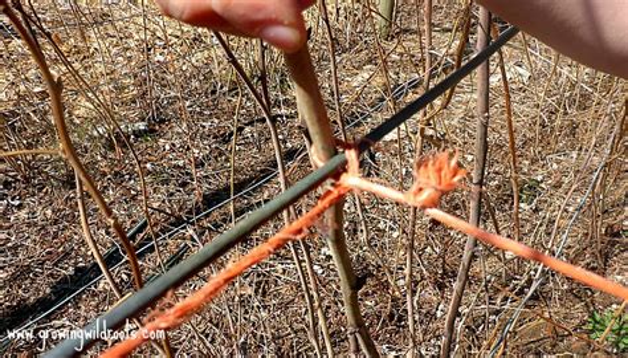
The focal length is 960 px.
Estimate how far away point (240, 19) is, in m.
0.269
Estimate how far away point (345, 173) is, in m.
0.317
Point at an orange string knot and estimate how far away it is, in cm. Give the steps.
Position in the image: (435, 179)
Opposite edges: (412, 203), (457, 151)
Size in the image = √((457 − 412)² + (203 − 151)²) = 69 px
Actual size ≈ 2.2 cm
Distance from the camera = focal length × actual size / size in the image = 960 × 2.2 / 69 = 30.6 cm
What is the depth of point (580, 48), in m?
0.388
